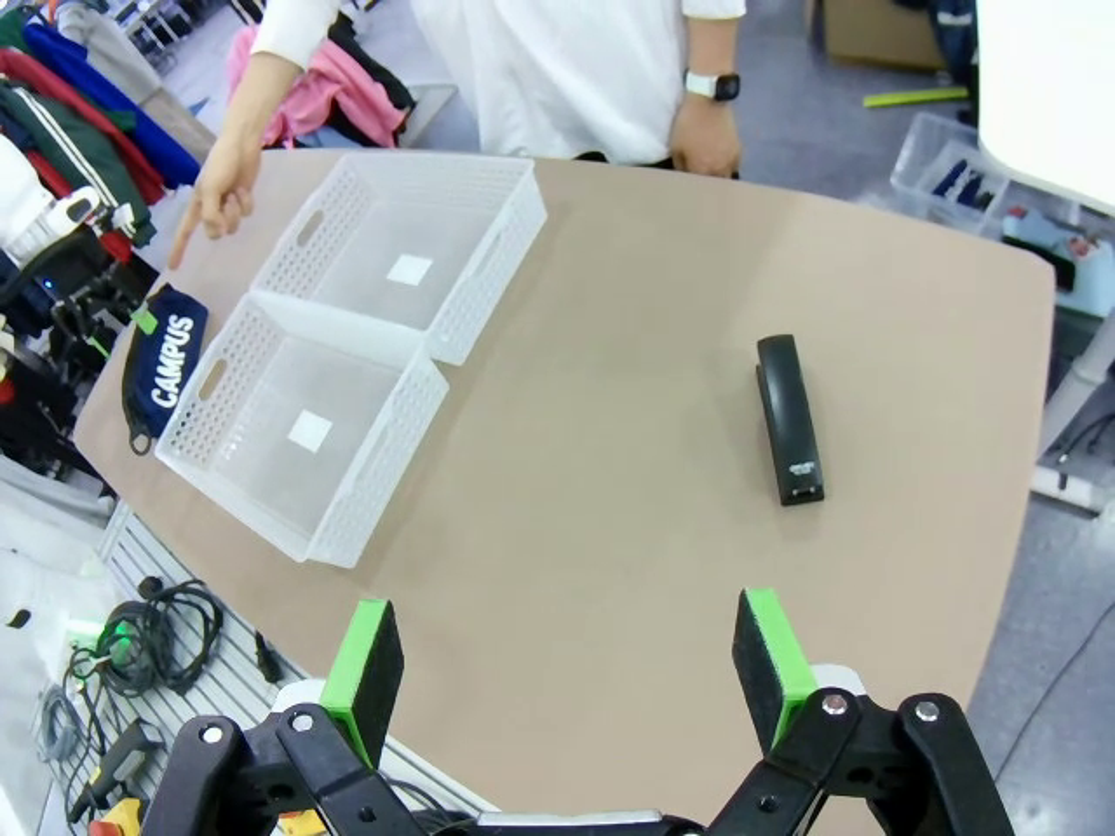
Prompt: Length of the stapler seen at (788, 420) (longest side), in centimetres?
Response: Around 11.9 cm long.

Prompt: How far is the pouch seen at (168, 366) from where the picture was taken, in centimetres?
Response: I'd estimate 72.0 cm.

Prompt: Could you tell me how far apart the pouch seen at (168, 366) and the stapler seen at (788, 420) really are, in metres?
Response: Around 0.741 m, point to point.

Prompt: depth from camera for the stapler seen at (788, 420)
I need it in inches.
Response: Maybe 16.6 in.

